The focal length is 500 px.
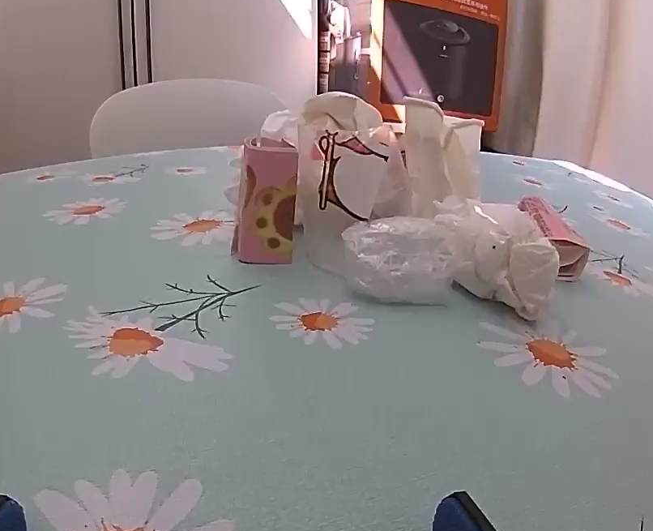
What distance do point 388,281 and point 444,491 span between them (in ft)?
0.359

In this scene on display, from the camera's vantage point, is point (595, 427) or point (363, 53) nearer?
point (595, 427)

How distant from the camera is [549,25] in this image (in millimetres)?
1133

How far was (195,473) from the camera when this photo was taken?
0.123 m

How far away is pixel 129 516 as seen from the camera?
0.349 ft

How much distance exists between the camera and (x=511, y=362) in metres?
0.193

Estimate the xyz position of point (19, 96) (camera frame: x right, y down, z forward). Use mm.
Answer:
(-723, -459, 1023)

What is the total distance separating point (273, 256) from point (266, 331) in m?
0.067

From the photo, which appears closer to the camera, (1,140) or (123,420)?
(123,420)

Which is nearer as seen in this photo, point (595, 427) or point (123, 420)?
point (123, 420)

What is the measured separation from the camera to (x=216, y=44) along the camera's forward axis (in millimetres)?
1196

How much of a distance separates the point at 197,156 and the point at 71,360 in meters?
0.384

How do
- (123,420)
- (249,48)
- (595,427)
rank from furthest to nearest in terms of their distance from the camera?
(249,48) > (595,427) > (123,420)

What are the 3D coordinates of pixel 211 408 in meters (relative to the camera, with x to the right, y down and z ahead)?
(-0.036, 0.045, 0.150)

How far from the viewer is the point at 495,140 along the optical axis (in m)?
1.455

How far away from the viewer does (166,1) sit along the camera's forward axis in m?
1.093

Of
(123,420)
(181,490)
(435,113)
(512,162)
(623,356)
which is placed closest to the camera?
(181,490)

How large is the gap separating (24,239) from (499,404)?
0.284m

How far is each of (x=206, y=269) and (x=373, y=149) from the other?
10.3 centimetres

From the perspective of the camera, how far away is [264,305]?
0.215 meters

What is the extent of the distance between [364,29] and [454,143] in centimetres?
97.3

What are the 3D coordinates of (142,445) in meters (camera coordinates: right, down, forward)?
(-0.053, 0.052, 0.130)

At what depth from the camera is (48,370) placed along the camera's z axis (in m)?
0.157
